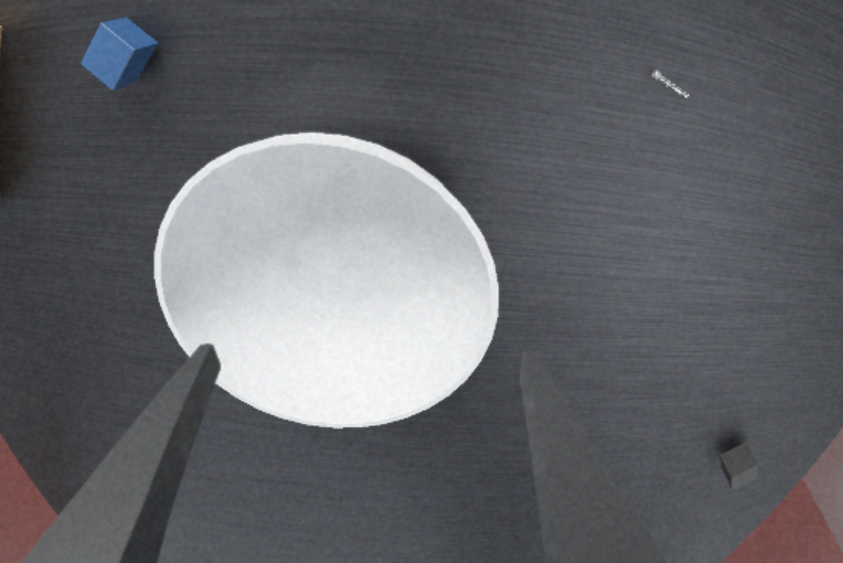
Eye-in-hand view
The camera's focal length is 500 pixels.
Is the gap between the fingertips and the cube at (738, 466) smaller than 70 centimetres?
yes
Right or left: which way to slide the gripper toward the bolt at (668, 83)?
right
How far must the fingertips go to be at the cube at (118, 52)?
17.2 centimetres
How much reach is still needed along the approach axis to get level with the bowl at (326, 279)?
11.7 centimetres
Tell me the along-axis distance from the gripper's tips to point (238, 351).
8.5 centimetres
